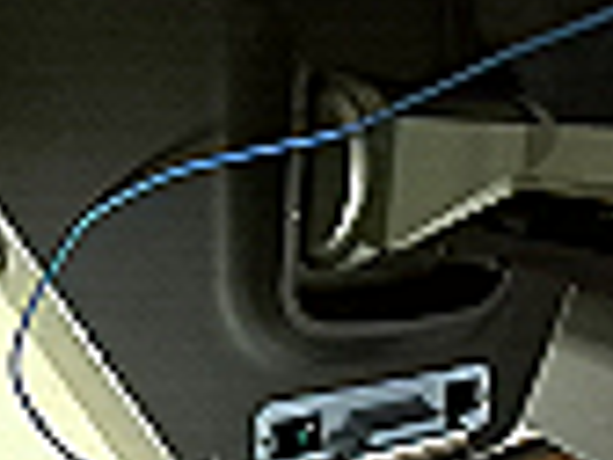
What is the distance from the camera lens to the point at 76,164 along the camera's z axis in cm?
38.7

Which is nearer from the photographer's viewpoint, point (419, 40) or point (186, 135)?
point (186, 135)

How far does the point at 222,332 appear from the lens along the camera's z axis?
430 millimetres

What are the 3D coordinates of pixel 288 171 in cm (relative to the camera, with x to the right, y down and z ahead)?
(-1.1, -3.7, 41.3)

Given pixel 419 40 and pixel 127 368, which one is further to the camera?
pixel 419 40

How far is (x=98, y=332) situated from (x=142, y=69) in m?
0.16

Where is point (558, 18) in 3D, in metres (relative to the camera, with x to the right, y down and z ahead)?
(0.227, -0.191, 0.590)

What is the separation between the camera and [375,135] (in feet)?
1.24

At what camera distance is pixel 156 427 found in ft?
1.36

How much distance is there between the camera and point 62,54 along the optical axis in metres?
0.38

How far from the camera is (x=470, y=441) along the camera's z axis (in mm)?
570

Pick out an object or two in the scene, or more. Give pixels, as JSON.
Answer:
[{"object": "thin blue cable", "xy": [54, 266]}]

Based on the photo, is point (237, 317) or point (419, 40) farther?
point (419, 40)

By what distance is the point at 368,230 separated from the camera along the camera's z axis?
0.39m

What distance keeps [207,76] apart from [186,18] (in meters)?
0.04

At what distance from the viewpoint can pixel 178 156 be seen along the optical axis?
412 mm

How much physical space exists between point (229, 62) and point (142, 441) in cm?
25.7

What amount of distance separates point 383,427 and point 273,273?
0.514 feet
